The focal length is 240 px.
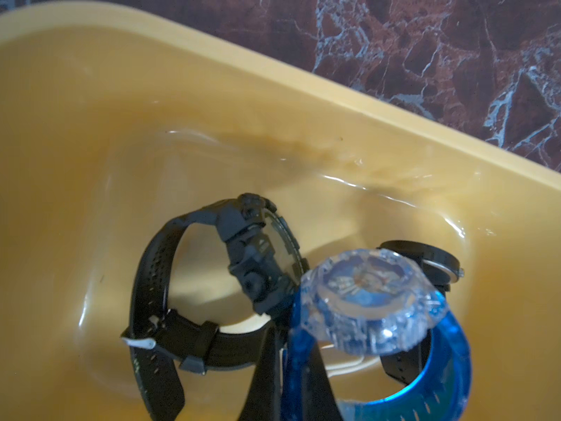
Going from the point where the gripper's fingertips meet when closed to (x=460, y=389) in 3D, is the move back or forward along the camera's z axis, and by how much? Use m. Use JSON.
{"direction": "back", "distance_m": 0.018}

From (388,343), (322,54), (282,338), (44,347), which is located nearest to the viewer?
(388,343)

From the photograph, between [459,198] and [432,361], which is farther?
[459,198]

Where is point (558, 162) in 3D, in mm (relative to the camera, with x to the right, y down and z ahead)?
(201, -32, 154)

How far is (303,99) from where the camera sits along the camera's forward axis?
0.07m

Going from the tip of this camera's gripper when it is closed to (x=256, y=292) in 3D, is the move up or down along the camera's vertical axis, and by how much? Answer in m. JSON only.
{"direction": "up", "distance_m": 0.022}

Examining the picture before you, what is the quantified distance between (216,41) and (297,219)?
0.288 ft

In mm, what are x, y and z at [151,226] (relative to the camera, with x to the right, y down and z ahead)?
(-66, 8, 129)

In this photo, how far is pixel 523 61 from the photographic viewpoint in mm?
146

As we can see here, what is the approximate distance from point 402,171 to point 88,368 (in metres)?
0.18

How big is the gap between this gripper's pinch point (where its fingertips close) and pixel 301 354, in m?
0.02

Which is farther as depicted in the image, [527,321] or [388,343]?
[527,321]

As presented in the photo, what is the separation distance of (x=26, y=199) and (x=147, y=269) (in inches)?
1.85

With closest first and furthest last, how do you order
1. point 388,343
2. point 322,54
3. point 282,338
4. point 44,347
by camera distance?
point 388,343
point 282,338
point 44,347
point 322,54

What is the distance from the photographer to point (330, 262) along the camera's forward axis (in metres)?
0.08

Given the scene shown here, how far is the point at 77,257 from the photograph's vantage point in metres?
0.12

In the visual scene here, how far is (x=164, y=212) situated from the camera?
12.8 cm

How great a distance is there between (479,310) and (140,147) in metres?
0.21

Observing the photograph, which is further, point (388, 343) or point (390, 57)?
point (390, 57)

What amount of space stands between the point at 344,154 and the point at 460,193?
0.06 metres

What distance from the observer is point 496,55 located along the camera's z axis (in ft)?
0.47

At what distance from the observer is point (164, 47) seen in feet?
0.23

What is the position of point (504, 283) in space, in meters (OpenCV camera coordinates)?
(0.128, 0.039, 0.125)

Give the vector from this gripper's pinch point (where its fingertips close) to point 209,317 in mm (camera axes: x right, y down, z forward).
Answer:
(-47, 6, 39)

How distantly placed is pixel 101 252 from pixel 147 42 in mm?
101

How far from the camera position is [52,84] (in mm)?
78

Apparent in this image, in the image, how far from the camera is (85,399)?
119 millimetres
